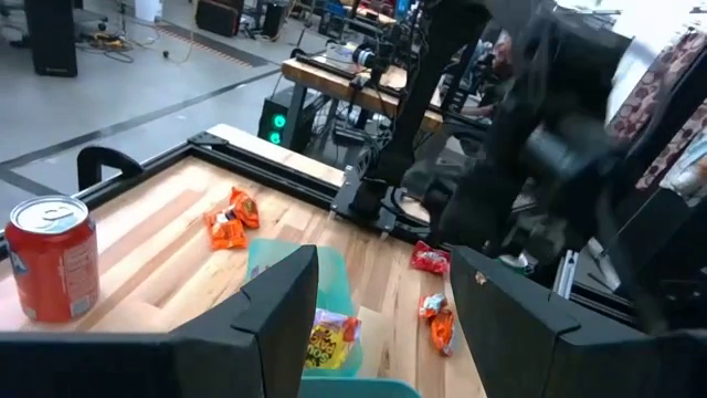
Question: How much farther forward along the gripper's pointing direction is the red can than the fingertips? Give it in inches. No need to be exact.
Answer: ~7 inches.

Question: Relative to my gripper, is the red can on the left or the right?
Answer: Left.

